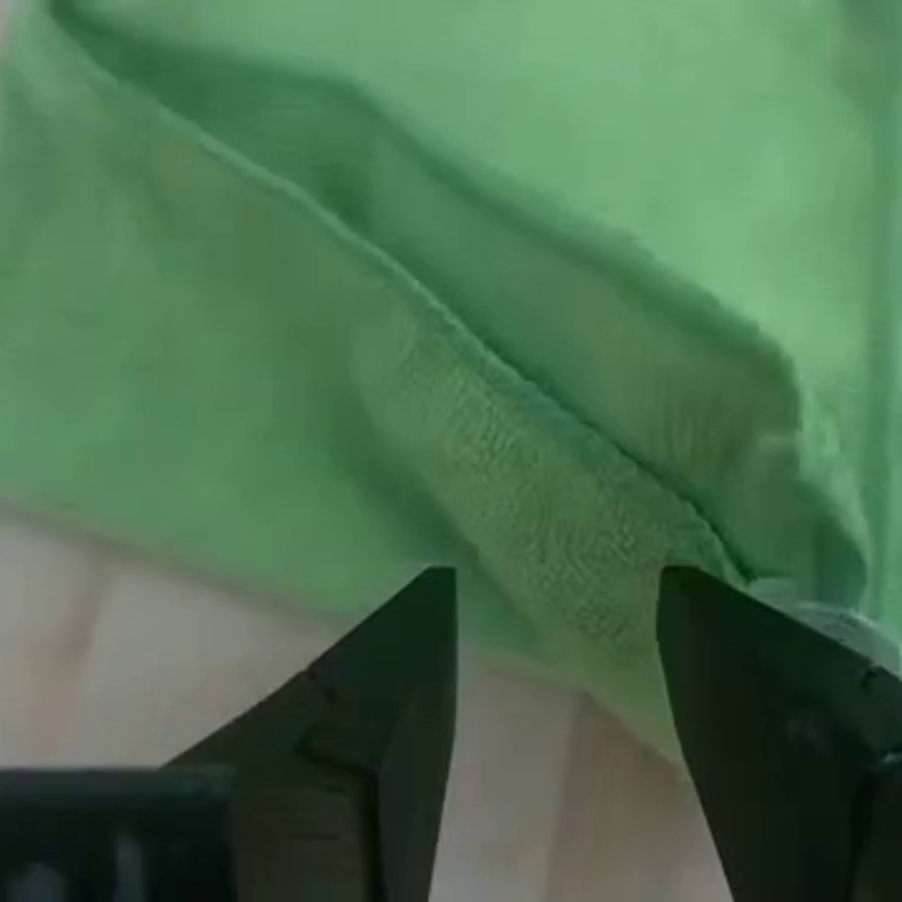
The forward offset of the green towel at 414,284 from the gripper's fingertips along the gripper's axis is 6 centimetres.
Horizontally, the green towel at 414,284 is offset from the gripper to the left.
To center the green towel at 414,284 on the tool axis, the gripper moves 2 centimetres left and 3 centimetres up.
